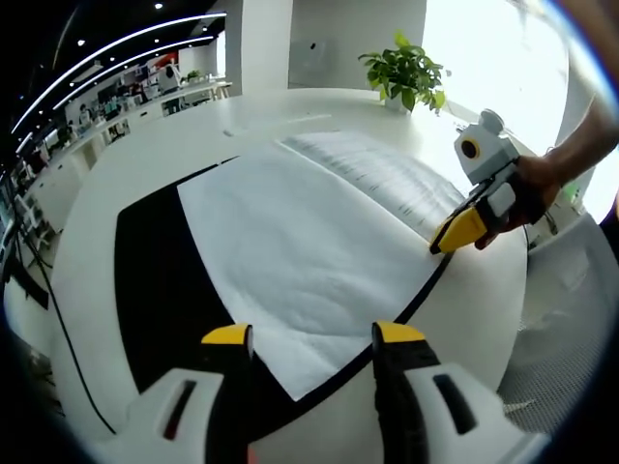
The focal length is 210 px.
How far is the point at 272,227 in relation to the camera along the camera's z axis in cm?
19.5

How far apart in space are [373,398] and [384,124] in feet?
2.014

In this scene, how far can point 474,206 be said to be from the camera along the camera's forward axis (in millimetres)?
133

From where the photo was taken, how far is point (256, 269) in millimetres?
163

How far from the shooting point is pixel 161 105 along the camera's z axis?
1.341m

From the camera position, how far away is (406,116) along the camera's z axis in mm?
666

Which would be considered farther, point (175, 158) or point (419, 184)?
point (175, 158)

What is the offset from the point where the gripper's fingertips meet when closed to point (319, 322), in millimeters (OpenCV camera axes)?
(2, 6, 19)

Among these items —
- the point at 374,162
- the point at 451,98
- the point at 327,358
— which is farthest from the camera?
the point at 451,98

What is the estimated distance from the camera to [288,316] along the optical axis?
0.449 ft

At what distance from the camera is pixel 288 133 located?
38.1cm

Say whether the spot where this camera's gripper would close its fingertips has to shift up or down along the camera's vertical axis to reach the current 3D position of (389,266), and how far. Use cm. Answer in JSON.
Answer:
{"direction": "up", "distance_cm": 2.8}

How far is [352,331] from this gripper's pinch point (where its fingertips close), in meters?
0.032

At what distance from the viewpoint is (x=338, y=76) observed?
2350 mm

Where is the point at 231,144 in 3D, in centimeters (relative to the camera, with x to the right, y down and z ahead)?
(-15.3, -16.6, 34.1)

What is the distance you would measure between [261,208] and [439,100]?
3.089 feet

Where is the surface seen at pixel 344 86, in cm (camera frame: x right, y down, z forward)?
(47.5, -211.3, 239.8)

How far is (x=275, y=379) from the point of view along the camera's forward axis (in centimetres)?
10.5

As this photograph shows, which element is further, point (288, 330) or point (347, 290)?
point (347, 290)

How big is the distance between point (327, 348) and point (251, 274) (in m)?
0.083

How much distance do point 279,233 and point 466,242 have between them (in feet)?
0.568

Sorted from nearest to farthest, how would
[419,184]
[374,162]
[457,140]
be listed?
[457,140] → [419,184] → [374,162]

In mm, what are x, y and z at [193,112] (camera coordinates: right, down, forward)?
(-459, -462, 594)

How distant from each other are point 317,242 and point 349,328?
0.082 metres

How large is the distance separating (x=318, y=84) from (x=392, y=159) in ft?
10.660

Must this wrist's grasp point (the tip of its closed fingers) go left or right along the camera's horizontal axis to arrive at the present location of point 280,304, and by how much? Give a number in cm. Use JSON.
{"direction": "left", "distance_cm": 2.7}
